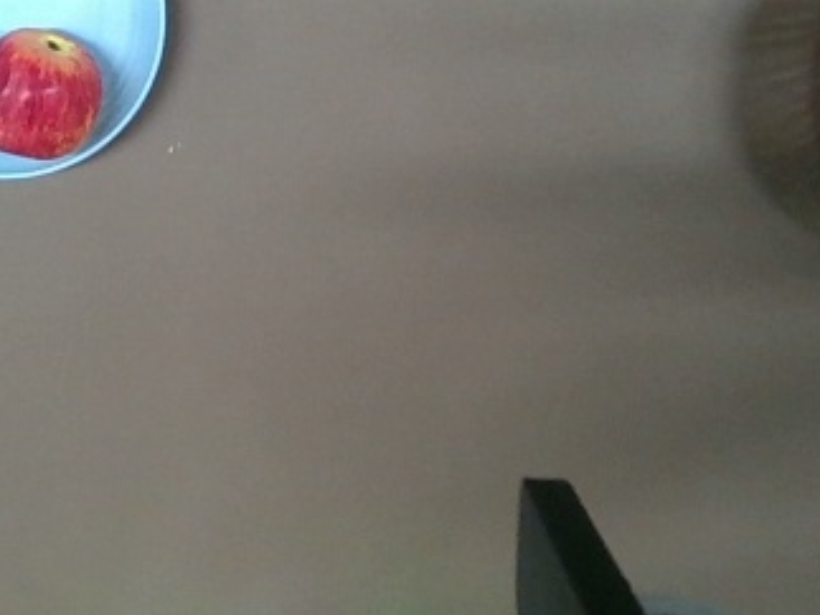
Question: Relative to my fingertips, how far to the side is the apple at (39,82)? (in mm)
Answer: Approximately 128 millimetres left.

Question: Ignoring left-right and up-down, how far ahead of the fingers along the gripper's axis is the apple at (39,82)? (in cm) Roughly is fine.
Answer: 38 centimetres.

